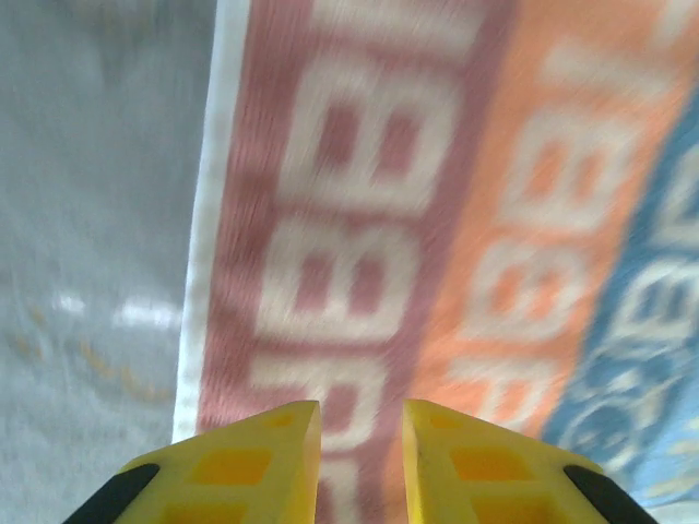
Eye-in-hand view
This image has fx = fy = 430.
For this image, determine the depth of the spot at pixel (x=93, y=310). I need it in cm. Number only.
11.1
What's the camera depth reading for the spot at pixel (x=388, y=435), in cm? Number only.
15.2
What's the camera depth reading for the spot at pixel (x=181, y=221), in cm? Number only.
10.8
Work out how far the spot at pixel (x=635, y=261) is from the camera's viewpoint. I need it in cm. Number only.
15.3
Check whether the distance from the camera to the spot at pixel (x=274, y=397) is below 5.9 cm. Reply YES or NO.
NO
